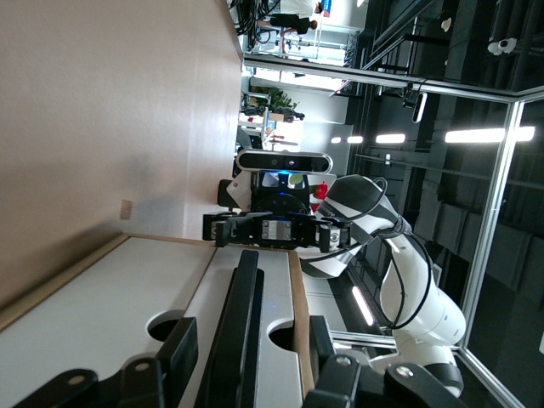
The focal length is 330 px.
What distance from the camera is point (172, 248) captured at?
355 millimetres

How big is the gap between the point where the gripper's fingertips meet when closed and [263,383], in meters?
0.04

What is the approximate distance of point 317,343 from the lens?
0.428 ft

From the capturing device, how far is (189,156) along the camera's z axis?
661 mm

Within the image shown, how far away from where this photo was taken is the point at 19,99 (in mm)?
210

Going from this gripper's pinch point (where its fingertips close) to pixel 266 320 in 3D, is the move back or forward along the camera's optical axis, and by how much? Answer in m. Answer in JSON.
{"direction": "forward", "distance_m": 0.081}

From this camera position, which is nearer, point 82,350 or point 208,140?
point 82,350

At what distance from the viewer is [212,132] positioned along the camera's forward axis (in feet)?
2.90

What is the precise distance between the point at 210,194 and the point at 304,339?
30.10 inches

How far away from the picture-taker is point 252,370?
18.3 centimetres

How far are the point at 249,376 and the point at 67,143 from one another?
227 mm

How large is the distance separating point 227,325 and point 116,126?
0.26m

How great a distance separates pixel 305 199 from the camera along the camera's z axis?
428 millimetres

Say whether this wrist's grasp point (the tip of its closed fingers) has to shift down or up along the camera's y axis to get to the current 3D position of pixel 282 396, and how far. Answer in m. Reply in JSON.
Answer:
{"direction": "down", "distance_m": 0.039}

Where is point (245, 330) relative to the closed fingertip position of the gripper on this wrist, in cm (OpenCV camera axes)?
(-0.6, 0.4, 1.4)

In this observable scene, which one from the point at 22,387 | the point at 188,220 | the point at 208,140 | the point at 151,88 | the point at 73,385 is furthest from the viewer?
the point at 208,140

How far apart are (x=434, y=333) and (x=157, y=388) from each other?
0.65 metres

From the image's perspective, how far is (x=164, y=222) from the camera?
0.55 meters

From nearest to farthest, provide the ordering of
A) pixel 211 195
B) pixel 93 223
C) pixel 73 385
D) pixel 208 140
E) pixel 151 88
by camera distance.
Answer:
pixel 73 385, pixel 93 223, pixel 151 88, pixel 208 140, pixel 211 195

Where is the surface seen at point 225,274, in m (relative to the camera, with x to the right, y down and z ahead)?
(-0.046, 0.062, 0.307)

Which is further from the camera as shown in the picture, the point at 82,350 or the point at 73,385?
the point at 82,350

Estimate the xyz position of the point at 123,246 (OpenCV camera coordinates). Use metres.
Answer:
(-0.158, 0.041, 0.342)

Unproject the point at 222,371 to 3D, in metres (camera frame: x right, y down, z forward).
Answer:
(-0.024, 0.074, 0.149)

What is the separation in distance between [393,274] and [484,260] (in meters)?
1.10

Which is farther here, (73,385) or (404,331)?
(404,331)

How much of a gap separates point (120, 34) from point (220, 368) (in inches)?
13.03

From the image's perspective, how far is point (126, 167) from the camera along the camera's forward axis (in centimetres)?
37.8
